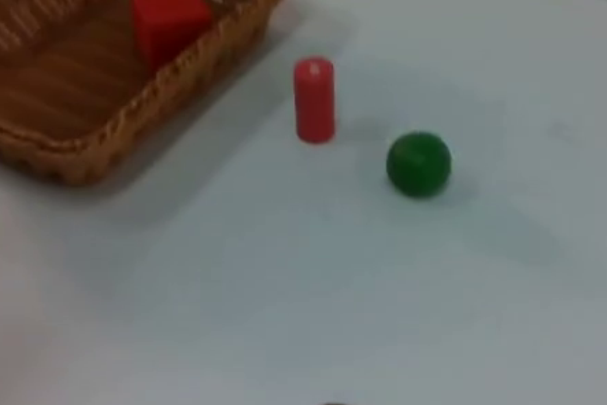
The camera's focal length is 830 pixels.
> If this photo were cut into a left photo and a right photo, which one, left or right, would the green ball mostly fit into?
Right
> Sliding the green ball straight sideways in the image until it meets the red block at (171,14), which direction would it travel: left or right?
Left
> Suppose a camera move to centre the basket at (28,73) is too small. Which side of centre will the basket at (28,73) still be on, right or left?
Left
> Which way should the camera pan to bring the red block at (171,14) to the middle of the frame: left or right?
Left
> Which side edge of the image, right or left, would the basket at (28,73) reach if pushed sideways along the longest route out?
Right
